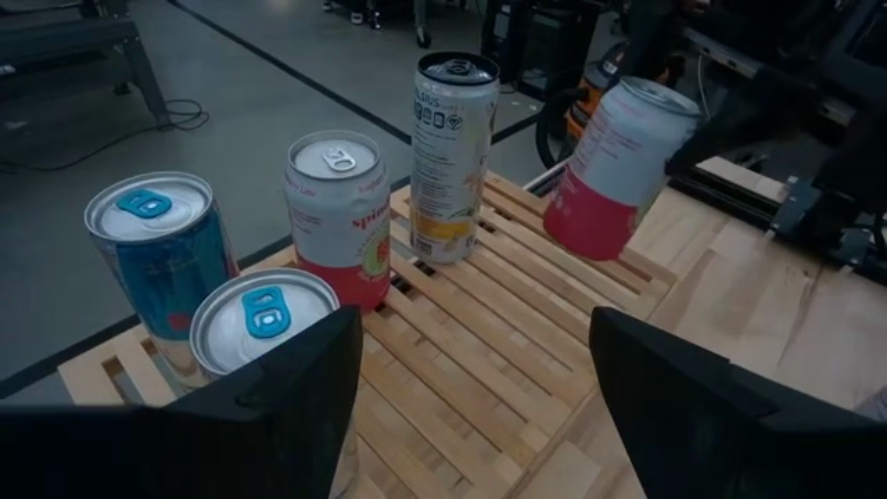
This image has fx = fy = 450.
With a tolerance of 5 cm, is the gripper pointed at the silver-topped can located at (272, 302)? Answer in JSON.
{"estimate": false}

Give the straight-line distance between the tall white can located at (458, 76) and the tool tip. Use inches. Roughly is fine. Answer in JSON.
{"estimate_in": 9}

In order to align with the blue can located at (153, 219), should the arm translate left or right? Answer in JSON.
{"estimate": "left"}

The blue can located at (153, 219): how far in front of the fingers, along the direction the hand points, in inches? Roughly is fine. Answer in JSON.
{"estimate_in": 4}

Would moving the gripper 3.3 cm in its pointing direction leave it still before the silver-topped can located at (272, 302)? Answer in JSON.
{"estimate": true}

